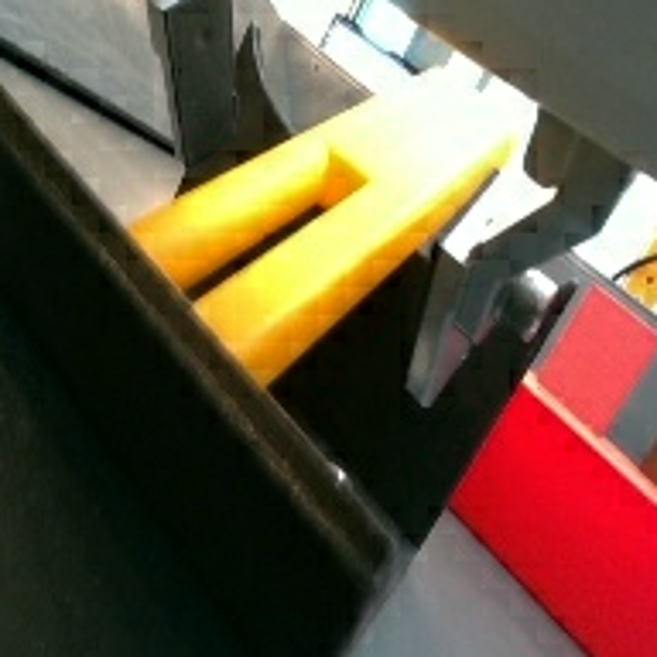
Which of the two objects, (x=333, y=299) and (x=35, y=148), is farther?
(x=333, y=299)

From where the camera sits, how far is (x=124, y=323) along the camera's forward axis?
7.4 centimetres

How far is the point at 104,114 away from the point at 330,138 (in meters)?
0.264

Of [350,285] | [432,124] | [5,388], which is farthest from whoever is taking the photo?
[432,124]

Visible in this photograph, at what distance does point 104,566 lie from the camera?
0.083m

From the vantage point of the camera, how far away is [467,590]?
178mm

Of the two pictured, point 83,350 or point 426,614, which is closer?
point 83,350

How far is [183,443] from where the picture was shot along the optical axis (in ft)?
0.248

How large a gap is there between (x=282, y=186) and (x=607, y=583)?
0.555ft

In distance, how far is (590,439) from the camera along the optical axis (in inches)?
8.58

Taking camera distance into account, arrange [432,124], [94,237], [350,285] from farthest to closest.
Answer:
[432,124]
[350,285]
[94,237]

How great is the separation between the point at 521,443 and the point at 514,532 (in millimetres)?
27

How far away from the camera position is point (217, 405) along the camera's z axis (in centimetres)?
6.5

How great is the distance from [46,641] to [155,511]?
1.13 inches

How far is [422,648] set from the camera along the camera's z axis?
0.435ft

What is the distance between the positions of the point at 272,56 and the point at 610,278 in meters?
0.404

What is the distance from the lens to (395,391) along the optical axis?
15.6 cm

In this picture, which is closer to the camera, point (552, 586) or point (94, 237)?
point (94, 237)

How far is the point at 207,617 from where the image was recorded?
9.1cm

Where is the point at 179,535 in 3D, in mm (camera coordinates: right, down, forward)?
(-26, 27, 91)

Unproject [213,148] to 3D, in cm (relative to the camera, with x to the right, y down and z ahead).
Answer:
(-3.6, -4.2, 16.6)

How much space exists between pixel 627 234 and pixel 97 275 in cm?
168.9

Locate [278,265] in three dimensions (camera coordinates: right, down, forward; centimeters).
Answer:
(-1.1, -1.0, 11.3)
